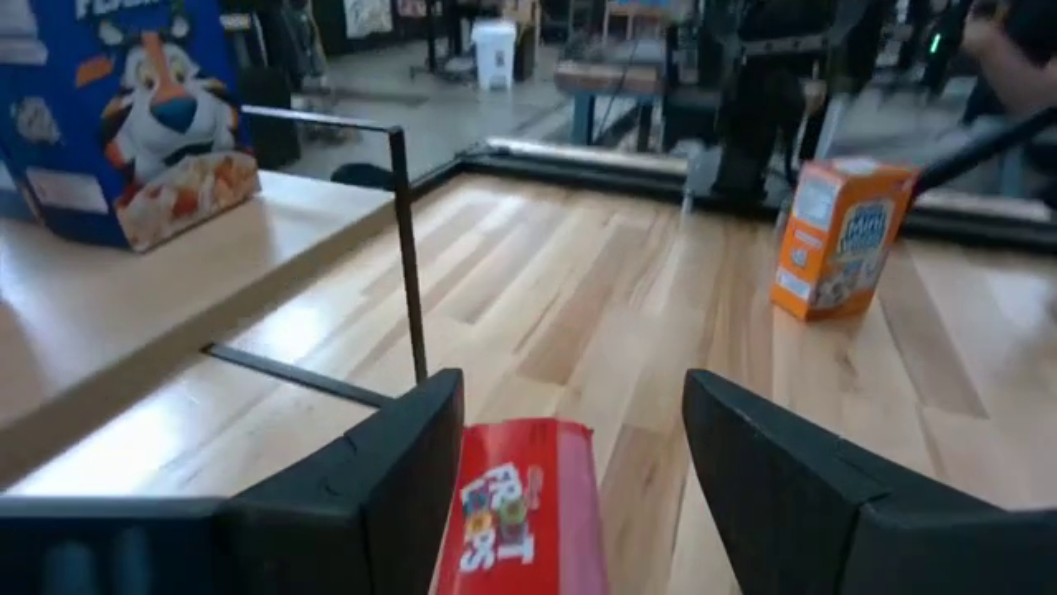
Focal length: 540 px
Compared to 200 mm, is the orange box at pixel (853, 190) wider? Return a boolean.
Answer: False
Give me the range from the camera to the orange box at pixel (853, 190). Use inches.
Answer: 15.2 in.
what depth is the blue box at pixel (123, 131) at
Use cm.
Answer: 18.6 cm.
